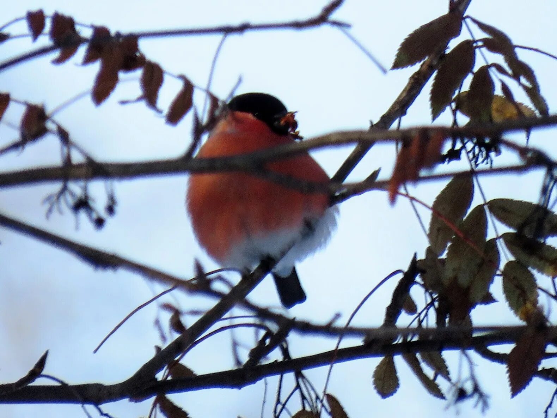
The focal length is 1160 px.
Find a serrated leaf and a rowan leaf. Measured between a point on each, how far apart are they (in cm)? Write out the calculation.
Serrated leaf: pixel (527, 356), depth ~ 67.5 cm
Rowan leaf: pixel (466, 248), depth ~ 71.2 cm
Difference across the image ~ 6.8 cm
Depth difference = 71.2 - 67.5 = 3.7 cm
Distance = sqrt(difference across the image**2 + depth difference**2) = sqrt(6.8**2 + 3.7**2) = 7.7 cm
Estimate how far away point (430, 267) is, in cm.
73.6
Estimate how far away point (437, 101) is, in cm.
73.1
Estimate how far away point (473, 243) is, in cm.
69.7
